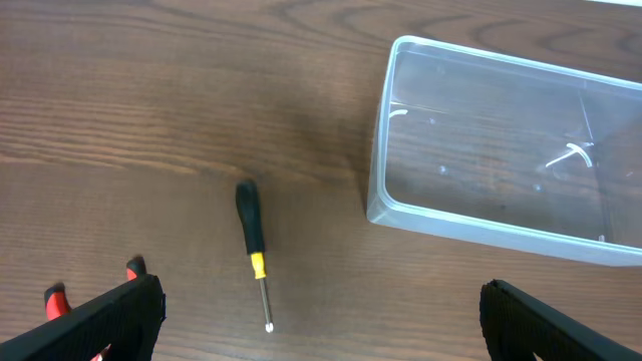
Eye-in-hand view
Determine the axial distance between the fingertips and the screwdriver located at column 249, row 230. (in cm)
About 20.2 centimeters.

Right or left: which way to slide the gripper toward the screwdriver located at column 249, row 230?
The answer is left.

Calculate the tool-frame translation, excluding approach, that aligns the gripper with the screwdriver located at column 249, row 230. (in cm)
It's 7.4 centimeters left and 11.6 centimeters down.

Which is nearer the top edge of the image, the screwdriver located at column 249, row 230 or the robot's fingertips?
The screwdriver located at column 249, row 230 is closer to the top edge than the robot's fingertips.

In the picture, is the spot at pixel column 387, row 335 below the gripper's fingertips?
Yes.

